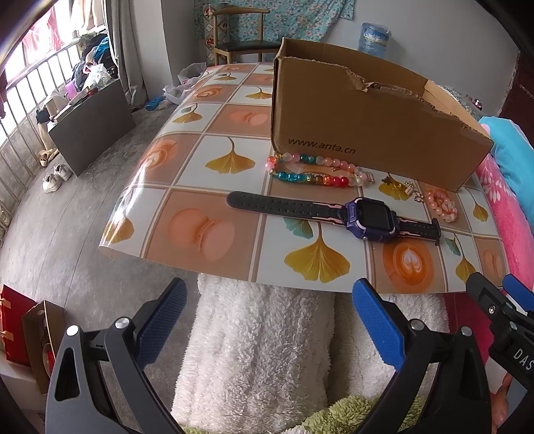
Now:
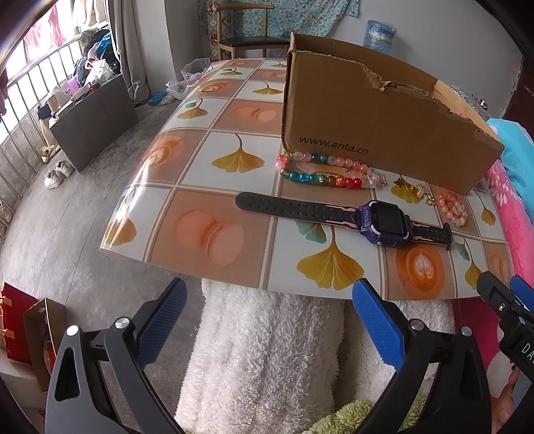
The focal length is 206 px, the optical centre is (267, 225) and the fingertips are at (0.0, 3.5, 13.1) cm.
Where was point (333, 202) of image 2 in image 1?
[320, 199]
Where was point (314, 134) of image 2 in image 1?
[302, 135]
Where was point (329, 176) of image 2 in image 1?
[317, 176]
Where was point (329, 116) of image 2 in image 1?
[315, 118]
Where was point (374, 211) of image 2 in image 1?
[360, 207]
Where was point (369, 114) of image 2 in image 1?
[354, 114]
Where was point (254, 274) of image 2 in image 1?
[244, 268]
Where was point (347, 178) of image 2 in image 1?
[334, 177]
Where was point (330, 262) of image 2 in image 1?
[316, 256]
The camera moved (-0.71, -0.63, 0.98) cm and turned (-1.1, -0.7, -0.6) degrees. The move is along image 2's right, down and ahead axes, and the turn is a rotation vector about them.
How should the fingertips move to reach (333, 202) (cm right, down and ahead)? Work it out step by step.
Same point in image 1: (320, 199)
Lens distortion: too large to triangulate
Estimated depth ≈ 18.3 cm
Right of the camera ≈ 6.1 cm
Down from the camera ≈ -2.1 cm
From the fingertips = (right, down, depth) - fingertips = (6.1, -2.1, 18.3) - (0.0, 3.5, 13.1) = (6.1, -5.6, 5.2) cm
Would the fingertips close on that exact spot? no
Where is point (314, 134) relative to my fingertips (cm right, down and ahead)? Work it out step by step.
Same point in image 1: (302, 135)
Lens distortion: small
Without the rotation = (302, 135) rotated by (1.1, 0.7, 0.6) degrees = (306, 130)
Shift in x = 306 - 314 = -8 px, too small to triangulate
Estimated depth ≈ 18.8 cm
Right of the camera ≈ 4.8 cm
Down from the camera ≈ -9.2 cm
From the fingertips = (right, down, depth) - fingertips = (4.8, -9.2, 18.8) - (0.0, 3.5, 13.1) = (4.8, -12.7, 5.7) cm
Would the fingertips close on that exact spot? no
